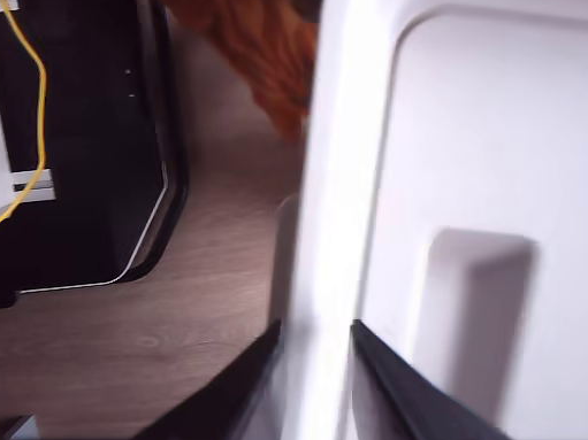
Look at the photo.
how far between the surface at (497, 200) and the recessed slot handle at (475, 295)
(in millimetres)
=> 30 mm
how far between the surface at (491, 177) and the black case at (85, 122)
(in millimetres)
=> 631 mm
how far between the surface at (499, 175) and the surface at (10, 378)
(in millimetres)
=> 987 mm
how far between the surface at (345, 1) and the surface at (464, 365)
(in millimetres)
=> 112 mm
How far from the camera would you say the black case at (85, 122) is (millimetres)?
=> 680 mm
